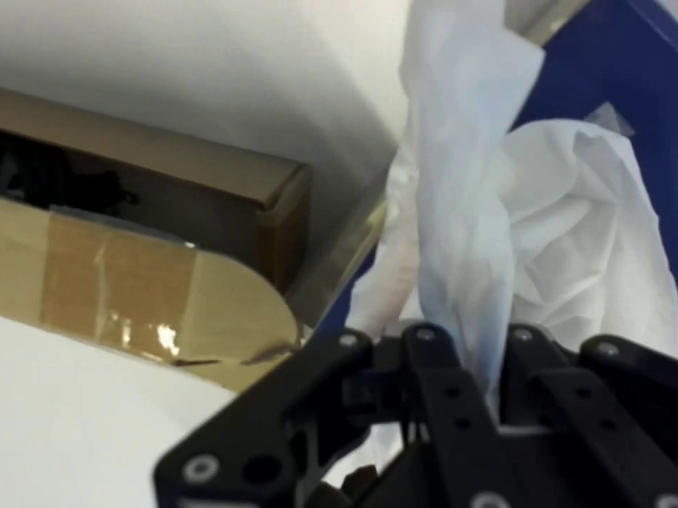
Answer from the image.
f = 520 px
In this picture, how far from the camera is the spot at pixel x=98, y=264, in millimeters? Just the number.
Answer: 169
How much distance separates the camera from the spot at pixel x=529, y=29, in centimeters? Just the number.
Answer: 18.0
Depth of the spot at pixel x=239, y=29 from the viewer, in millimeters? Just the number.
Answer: 221
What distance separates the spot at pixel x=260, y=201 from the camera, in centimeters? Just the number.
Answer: 21.1
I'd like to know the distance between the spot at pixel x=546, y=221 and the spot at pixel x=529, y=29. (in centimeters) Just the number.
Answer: 7.4
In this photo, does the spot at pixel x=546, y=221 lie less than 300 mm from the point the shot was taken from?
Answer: Yes
